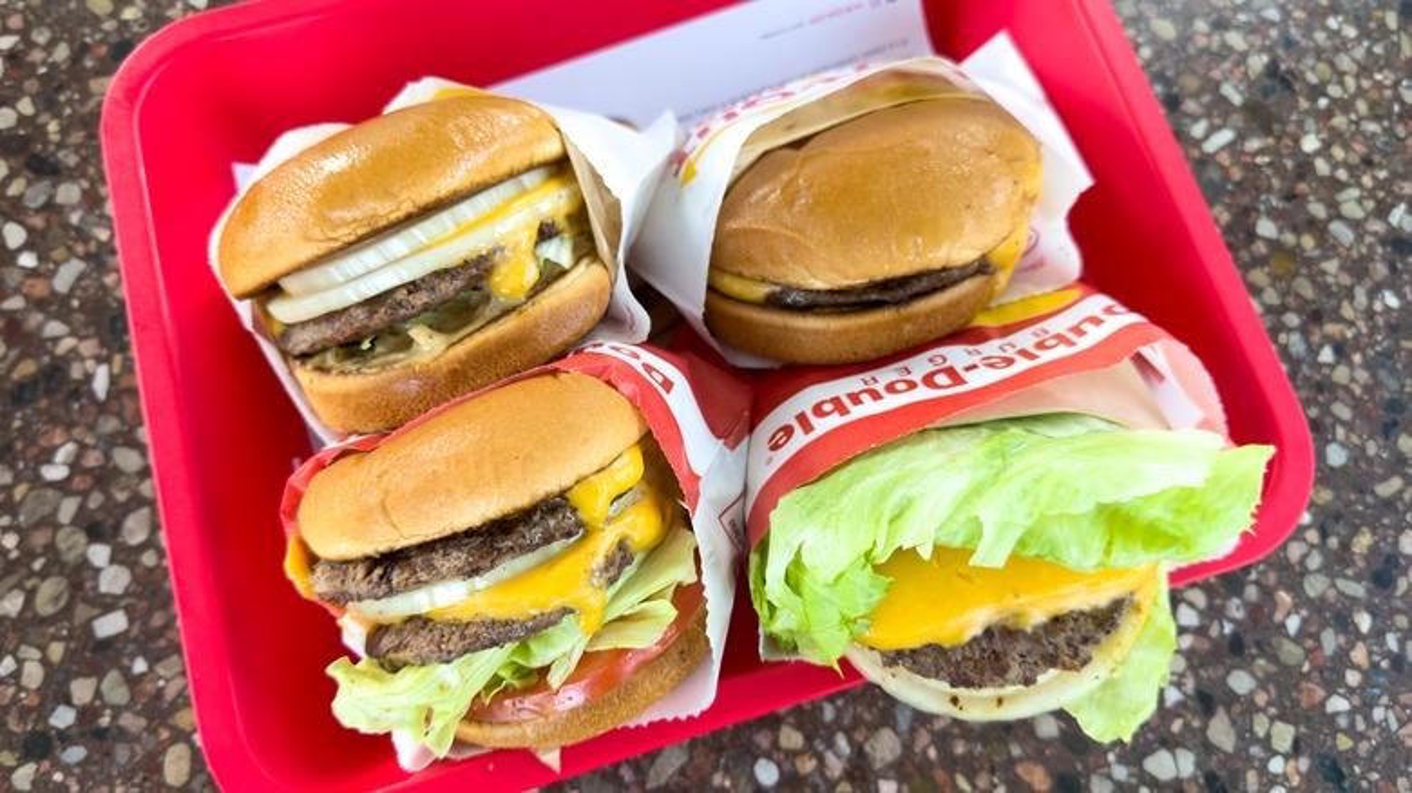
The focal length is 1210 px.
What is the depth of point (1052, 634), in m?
0.35
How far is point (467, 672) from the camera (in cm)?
34.4
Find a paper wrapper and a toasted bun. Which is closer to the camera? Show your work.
Paper wrapper: pixel (974, 388), depth ~ 36.0 cm
Toasted bun: pixel (469, 466), depth ~ 31.7 cm
Comparison: 31.7 < 36.0
Answer: toasted bun
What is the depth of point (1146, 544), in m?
0.32
